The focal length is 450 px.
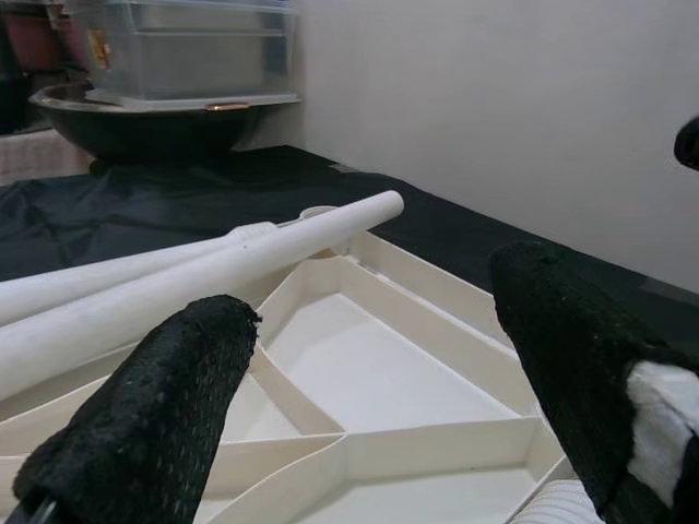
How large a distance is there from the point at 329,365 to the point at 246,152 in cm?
56.1

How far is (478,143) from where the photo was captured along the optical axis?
544mm

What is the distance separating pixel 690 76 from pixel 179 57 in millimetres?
607

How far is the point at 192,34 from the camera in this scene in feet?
1.97

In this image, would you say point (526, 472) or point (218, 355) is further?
point (526, 472)

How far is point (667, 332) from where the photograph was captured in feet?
1.13

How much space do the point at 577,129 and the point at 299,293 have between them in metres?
0.35

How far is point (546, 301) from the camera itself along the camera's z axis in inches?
3.11

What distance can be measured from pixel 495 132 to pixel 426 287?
26.7 cm

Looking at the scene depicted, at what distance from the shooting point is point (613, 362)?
0.209 ft

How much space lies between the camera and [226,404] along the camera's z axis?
8.8cm

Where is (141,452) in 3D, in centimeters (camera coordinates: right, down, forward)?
(-2.8, 2.4, 5.8)

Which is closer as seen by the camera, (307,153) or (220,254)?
(220,254)

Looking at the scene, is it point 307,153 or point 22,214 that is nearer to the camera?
point 22,214

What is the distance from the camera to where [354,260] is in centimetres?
41.0

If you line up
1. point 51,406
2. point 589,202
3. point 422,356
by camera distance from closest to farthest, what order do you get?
point 51,406 → point 422,356 → point 589,202

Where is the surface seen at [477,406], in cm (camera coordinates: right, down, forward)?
(7.6, 8.1, 26.9)

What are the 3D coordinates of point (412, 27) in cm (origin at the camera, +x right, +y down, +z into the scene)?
(7.6, -32.1, 55.8)

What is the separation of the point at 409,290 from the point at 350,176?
32.3cm

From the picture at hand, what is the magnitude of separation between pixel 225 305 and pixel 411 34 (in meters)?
0.58

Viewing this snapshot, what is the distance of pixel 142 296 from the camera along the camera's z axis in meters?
0.27

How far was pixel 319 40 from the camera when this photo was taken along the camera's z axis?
0.68 metres

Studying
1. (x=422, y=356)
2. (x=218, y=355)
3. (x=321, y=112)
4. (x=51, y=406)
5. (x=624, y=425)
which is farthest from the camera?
(x=321, y=112)
